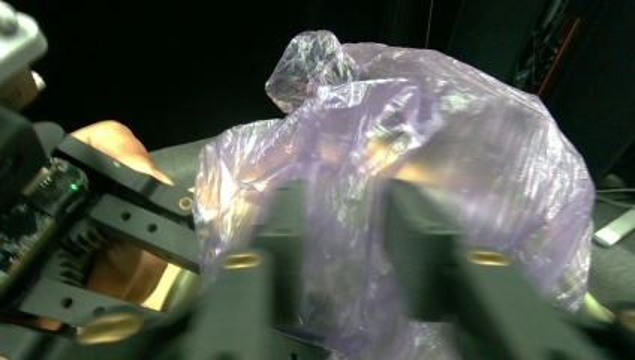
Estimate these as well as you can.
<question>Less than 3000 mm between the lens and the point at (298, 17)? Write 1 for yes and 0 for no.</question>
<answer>1</answer>
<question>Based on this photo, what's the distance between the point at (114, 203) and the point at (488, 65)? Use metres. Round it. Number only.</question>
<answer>1.63</answer>
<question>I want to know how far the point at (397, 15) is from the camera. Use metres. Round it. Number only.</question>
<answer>1.35</answer>
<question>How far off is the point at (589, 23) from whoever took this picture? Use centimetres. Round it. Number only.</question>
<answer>152</answer>
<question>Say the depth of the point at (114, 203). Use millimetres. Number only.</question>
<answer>112</answer>
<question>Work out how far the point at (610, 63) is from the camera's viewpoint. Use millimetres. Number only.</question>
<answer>1401</answer>
